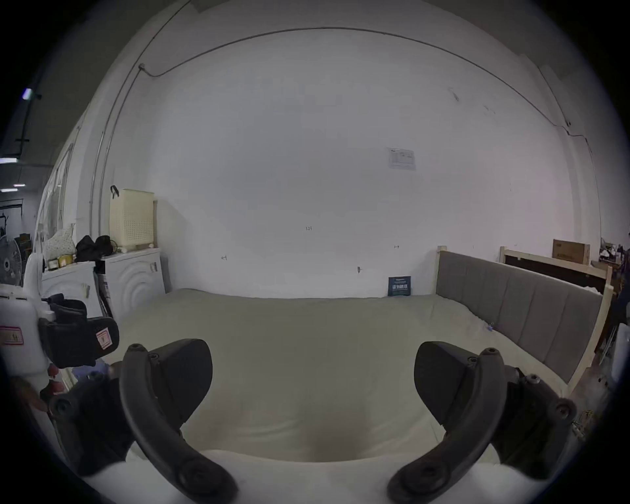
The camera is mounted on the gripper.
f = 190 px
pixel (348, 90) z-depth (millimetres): 1089
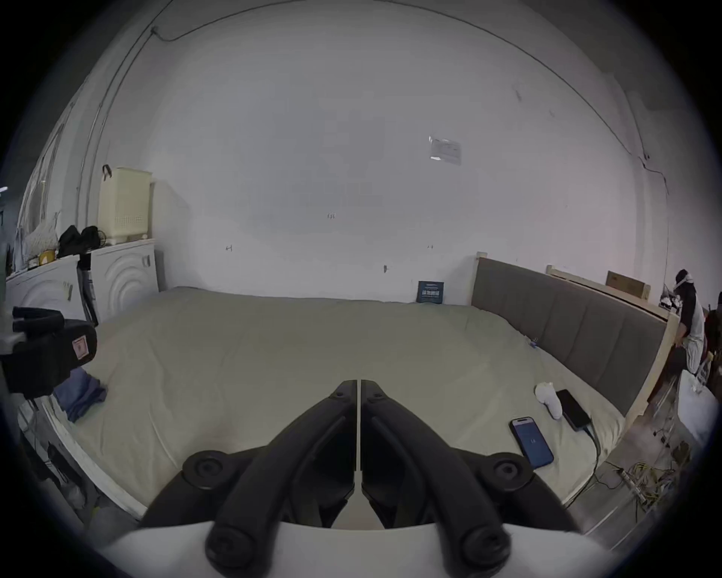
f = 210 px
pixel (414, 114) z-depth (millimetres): 1021
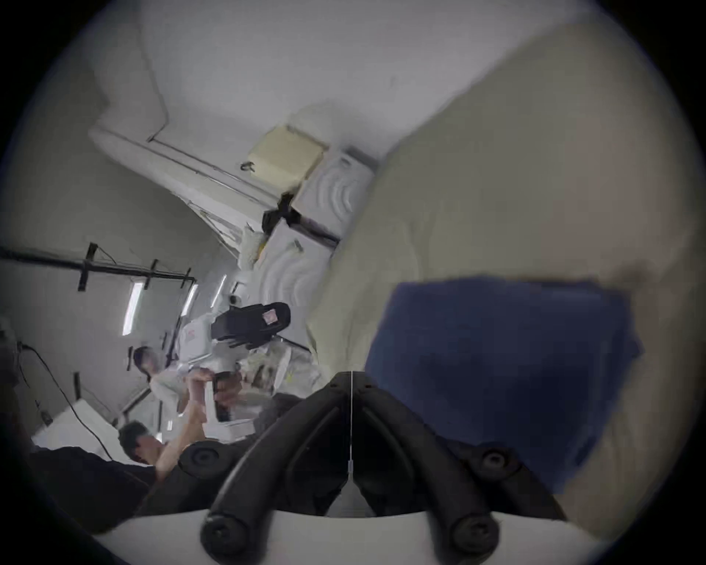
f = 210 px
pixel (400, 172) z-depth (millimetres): 606
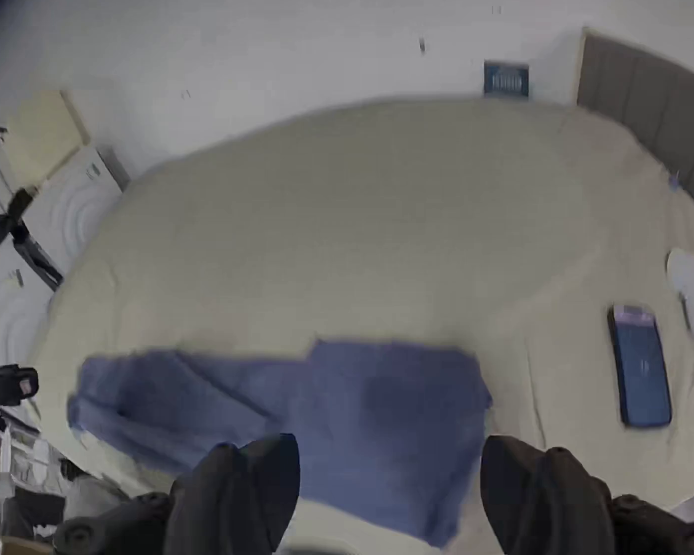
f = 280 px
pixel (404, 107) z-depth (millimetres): 780
